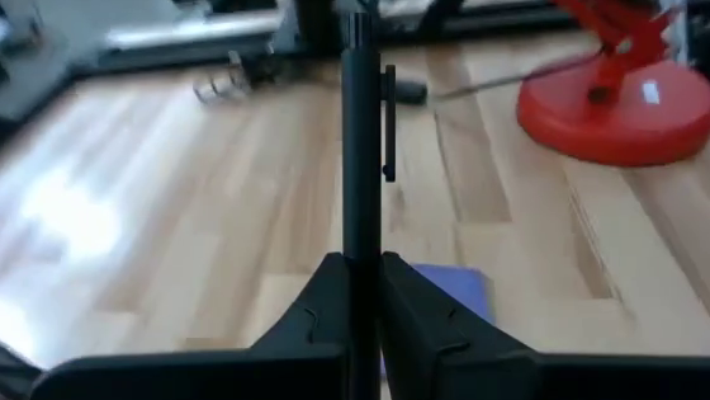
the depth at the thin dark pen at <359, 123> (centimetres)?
Approximately 9.7 centimetres.
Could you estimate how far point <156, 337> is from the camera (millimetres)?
264 millimetres or so.
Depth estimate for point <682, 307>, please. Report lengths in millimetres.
I'd say 239 millimetres.
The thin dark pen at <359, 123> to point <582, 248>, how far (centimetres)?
My estimate is 23.9 centimetres.
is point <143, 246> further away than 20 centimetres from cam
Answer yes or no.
yes
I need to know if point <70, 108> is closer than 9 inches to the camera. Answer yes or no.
no
